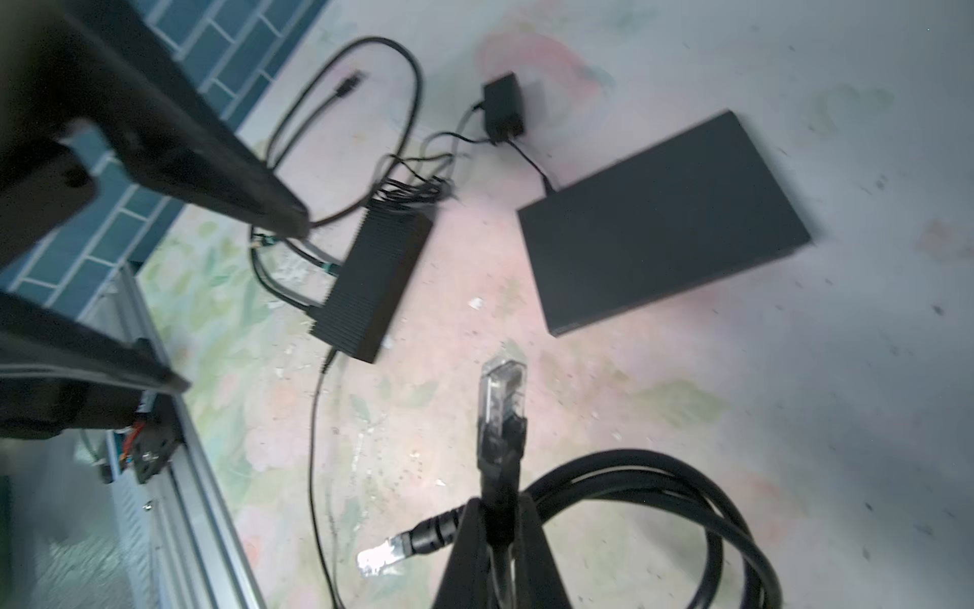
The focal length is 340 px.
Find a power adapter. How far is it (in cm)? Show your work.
Position in the image: (502, 92)
Opposite edges: (501, 77), (505, 141)
Apparent span = √((505 - 501)² + (141 - 77)²) = 64 px
True span ≈ 5.9 cm
Distance = focal length × true span / apparent span = 340 × 5.9 / 64 = 31.3 cm
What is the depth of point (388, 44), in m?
0.46
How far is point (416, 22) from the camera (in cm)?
45.3
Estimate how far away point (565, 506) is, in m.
0.10
